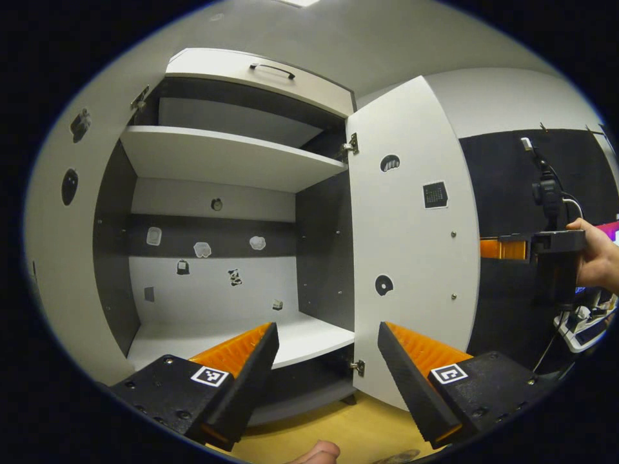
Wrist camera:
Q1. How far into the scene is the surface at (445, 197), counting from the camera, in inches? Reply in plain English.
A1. The estimated depth of the surface at (445, 197) from the camera is 10.0 inches.

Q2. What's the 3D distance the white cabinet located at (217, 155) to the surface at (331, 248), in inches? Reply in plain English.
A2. The 3D distance between the white cabinet located at (217, 155) and the surface at (331, 248) comes to 13.6 inches.

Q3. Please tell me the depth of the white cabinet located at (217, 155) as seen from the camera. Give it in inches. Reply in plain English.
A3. The white cabinet located at (217, 155) sits 14.1 inches from the camera.

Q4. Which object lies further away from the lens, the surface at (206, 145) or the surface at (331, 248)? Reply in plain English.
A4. Of the surface at (206, 145) and the surface at (331, 248), the camera is farther from the surface at (331, 248).

